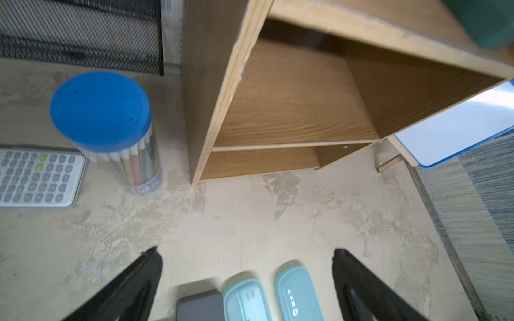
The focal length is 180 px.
Operator: do i go right to grab the grey calculator at pixel 41,175?
Robot: no
Operator: Compute the displacement from the fingertips to the light blue case at pixel 295,291 in the end-effector frame.
Robot: 8.4 cm right, 26.5 cm down, 12.5 cm forward
Operator: Measured only along the gripper's pointing direction, how far away from the fingertips is the grey calculator at pixel 41,175?
Robot: 16.2 cm
